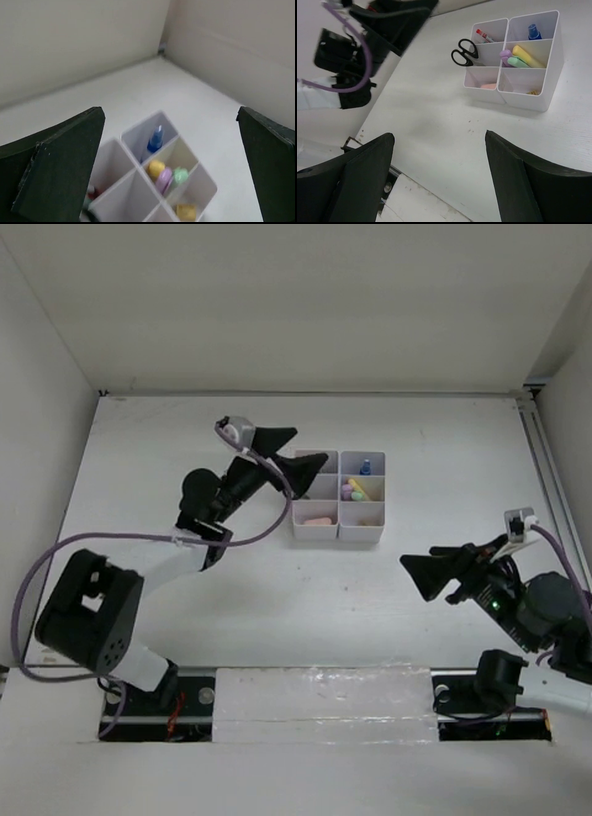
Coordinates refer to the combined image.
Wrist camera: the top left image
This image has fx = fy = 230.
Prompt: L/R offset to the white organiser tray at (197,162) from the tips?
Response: Right: 0.035 m.

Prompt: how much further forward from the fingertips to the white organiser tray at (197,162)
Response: Roughly 0.053 m.

